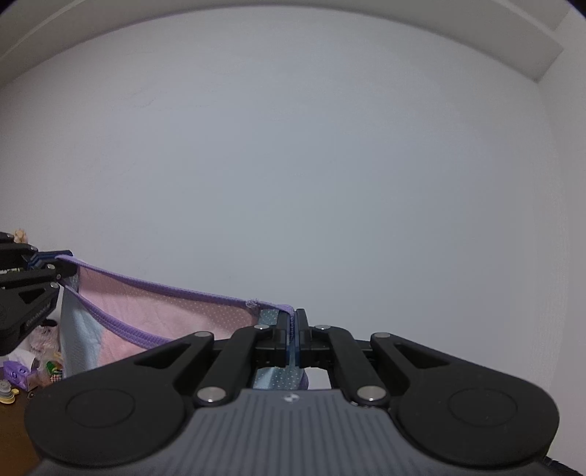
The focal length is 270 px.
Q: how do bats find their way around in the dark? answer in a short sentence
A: many bats make high-pitched calls and listen for the echoes.
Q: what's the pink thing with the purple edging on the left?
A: a piece of cloth
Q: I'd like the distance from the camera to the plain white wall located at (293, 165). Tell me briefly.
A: The depth is 29.2 inches.
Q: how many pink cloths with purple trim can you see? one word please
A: one
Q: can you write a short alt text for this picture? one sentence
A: a black gripper holds up a pink cloth with purple trim in front of a plain pale wall.
